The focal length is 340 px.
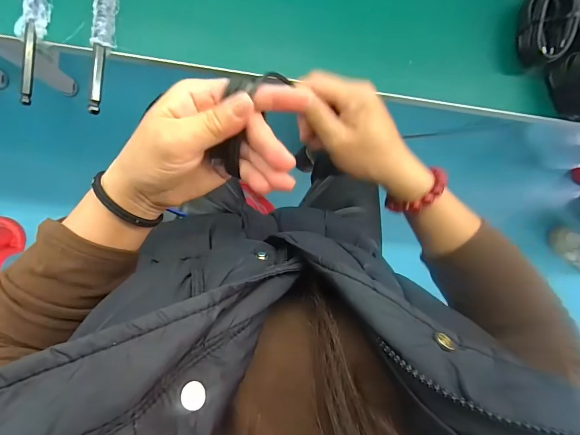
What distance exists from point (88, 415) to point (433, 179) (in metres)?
0.279

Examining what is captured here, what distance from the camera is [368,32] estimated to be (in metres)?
0.509

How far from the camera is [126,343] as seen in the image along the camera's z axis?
0.407 feet

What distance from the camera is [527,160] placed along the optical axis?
113.2 centimetres

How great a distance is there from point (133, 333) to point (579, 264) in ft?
4.558

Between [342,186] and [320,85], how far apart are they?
32.8 centimetres

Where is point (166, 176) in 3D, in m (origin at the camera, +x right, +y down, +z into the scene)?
(-0.082, -0.028, 0.225)

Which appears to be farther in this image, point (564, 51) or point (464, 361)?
point (564, 51)

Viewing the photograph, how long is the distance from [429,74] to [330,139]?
0.300 metres

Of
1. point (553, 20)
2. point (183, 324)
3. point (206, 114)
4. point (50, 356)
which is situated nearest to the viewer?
point (50, 356)

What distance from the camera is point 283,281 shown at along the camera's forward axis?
8.14 inches

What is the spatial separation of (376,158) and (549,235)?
1.175 m

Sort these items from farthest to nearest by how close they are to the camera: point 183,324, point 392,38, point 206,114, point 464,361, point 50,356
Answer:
1. point 392,38
2. point 206,114
3. point 464,361
4. point 183,324
5. point 50,356

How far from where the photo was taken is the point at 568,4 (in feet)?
1.144

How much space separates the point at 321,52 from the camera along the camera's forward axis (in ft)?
1.780

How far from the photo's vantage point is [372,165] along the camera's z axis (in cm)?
28.4

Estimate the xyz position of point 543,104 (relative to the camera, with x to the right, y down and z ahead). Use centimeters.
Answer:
(29.5, -13.2, 40.8)

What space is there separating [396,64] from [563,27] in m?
0.201

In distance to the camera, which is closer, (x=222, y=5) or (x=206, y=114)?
(x=206, y=114)

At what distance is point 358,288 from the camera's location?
19.7 cm

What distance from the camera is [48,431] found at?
102 millimetres

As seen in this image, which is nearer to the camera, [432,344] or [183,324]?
[183,324]

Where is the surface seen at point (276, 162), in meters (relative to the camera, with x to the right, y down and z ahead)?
(-0.009, -0.036, 0.220)
